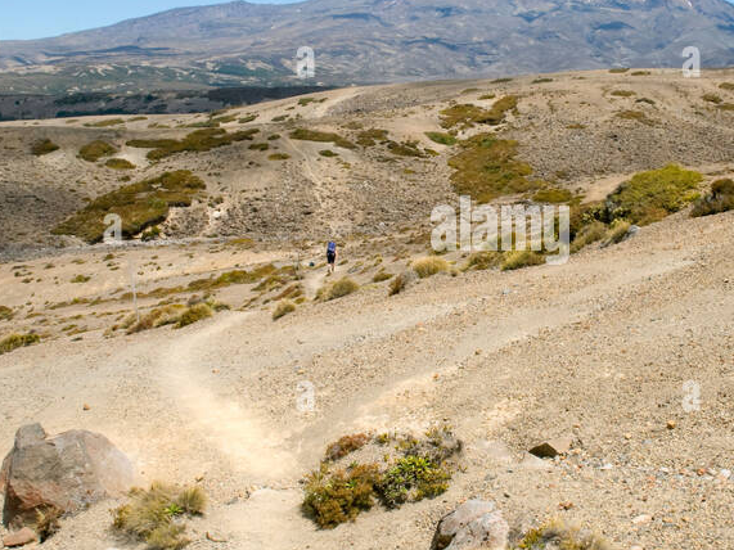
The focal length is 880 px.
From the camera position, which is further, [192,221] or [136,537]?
[192,221]

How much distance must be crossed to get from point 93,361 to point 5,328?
49.7ft

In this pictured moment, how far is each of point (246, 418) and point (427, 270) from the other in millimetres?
12006

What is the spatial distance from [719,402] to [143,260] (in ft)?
150

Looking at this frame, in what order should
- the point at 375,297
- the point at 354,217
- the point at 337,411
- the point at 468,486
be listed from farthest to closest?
the point at 354,217 → the point at 375,297 → the point at 337,411 → the point at 468,486

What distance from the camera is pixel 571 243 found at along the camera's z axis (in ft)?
96.0

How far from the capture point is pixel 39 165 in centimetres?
7828

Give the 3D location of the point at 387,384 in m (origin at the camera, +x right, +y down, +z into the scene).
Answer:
(0.49, 2.39, 19.17)

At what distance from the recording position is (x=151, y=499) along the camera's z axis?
15.0 meters

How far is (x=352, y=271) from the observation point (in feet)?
124

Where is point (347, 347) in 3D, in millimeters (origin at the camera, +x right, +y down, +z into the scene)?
(-431, 1893, 23088)

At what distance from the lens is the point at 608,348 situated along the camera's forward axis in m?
16.9

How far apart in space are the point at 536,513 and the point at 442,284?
1652 cm

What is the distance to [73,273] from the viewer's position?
172 feet

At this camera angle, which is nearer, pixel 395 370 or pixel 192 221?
pixel 395 370

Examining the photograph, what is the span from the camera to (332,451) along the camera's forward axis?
16155 millimetres

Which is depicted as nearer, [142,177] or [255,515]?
[255,515]

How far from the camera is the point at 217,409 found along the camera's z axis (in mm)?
20858

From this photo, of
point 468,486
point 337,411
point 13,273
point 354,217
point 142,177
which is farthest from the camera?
point 142,177

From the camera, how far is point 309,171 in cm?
7069

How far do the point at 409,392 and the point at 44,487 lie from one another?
688cm

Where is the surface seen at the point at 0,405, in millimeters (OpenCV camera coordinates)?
(-9294, 3392, 24351)

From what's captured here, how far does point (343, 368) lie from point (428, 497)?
7.97 metres
